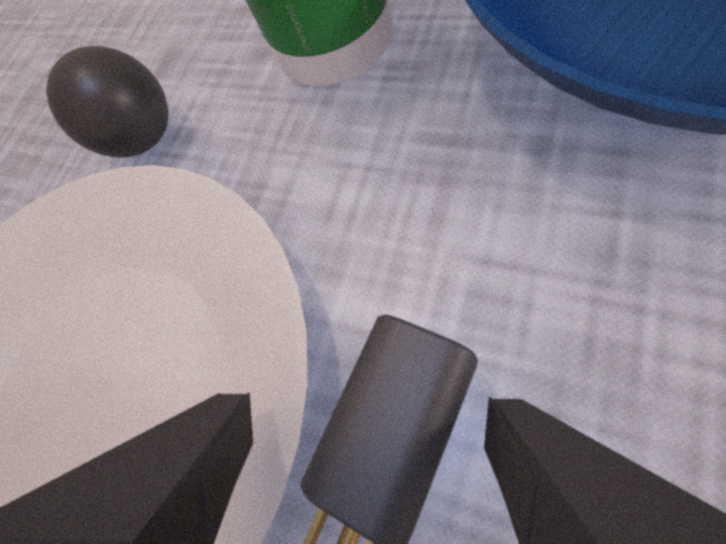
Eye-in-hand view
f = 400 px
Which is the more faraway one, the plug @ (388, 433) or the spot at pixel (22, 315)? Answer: spot at pixel (22, 315)
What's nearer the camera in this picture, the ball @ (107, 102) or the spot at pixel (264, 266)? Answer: spot at pixel (264, 266)
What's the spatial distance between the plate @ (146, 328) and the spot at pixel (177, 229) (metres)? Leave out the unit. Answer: 0.038
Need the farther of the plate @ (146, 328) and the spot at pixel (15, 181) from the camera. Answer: spot at pixel (15, 181)
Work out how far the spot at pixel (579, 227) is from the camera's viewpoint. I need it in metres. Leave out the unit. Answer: 0.124
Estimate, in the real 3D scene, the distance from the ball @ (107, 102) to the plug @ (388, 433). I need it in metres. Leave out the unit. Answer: 0.154
